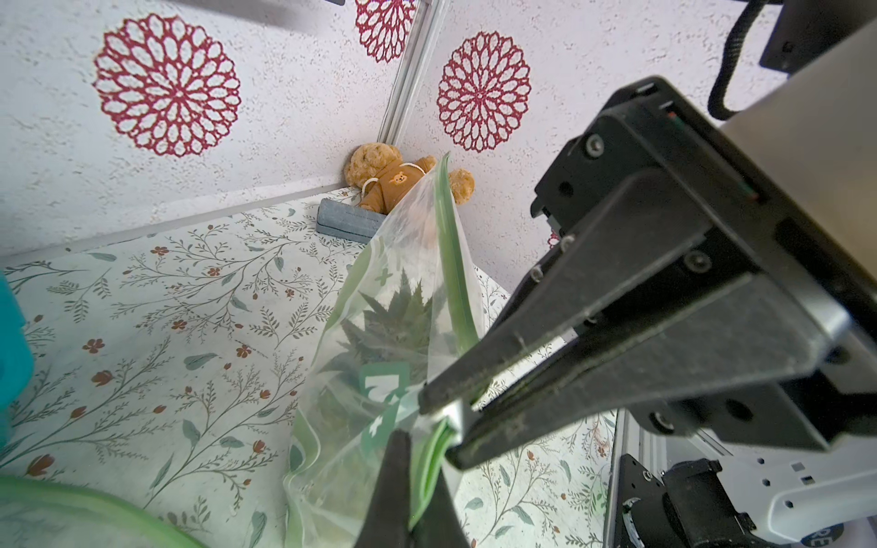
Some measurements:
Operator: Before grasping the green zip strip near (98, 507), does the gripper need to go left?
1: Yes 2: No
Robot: 1
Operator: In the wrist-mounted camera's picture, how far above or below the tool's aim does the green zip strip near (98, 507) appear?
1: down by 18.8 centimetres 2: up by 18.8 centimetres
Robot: 1
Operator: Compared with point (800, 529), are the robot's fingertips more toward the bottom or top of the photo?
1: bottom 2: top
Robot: 2
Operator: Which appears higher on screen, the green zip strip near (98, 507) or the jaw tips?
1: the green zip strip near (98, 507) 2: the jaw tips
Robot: 2
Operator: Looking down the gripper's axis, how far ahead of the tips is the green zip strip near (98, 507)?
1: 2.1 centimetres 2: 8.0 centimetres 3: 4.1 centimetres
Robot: 2
